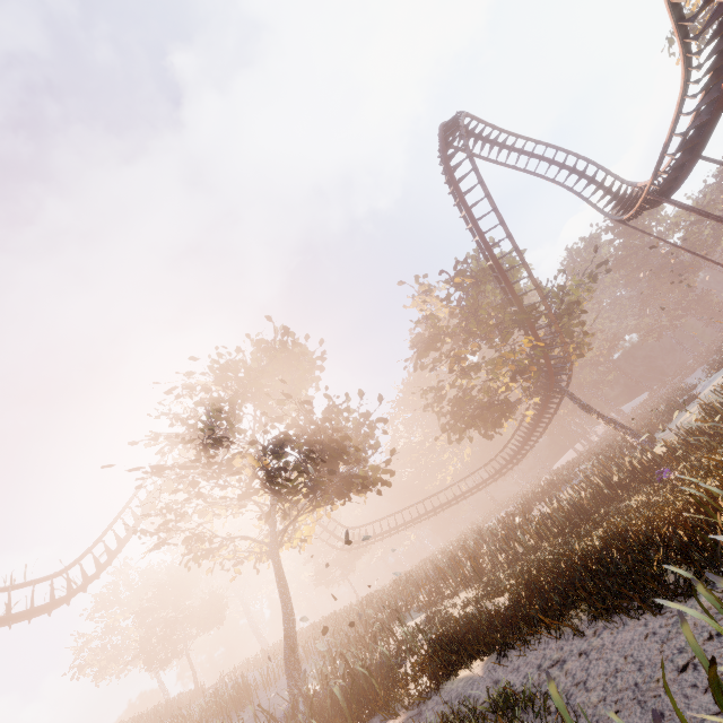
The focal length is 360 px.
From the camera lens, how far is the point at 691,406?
2966 cm

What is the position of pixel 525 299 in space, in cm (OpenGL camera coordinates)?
(3450, 1292, -7588)

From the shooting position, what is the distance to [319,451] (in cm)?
1445

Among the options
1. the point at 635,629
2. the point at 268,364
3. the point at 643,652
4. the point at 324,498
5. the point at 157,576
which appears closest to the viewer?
the point at 643,652

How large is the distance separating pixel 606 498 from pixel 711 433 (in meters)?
5.06

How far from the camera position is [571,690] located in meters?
4.82

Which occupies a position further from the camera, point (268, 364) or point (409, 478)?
point (409, 478)

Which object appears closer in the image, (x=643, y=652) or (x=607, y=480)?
(x=643, y=652)

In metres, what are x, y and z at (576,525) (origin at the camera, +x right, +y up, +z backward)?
(8.86, -6.77, -14.88)

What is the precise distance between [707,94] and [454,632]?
19.9 meters

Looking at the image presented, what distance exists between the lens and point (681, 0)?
8.95m

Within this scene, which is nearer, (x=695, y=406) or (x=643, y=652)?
(x=643, y=652)

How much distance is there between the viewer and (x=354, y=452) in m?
15.6

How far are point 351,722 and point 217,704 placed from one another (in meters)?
16.8

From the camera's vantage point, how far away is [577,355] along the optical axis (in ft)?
95.5

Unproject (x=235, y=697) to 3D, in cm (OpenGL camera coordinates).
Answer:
(-664, -1772, -1906)

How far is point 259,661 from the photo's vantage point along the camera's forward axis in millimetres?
31781

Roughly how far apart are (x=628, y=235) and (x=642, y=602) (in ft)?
250

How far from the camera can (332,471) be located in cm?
1344

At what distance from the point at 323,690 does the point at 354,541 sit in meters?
24.4

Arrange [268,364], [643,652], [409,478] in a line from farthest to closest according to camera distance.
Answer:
[409,478] → [268,364] → [643,652]

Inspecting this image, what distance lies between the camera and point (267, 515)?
13812mm

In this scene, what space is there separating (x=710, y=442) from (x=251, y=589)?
6947 cm
